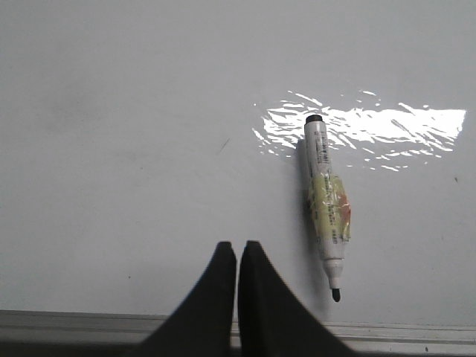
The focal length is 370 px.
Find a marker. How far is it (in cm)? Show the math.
Location: (326, 204)
Edges: (310, 116), (342, 263)
Apparent span = sqrt((342 - 310)^2 + (263 - 116)^2) = 150 px
Actual span: about 10.6 cm
Depth = focal length * actual span / apparent span = 370 * 10.6 / 150 = 26.1 cm
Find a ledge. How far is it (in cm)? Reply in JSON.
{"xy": [75, 322], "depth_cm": 23.7}
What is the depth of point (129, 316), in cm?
24.1
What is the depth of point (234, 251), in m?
0.10
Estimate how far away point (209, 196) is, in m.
0.27
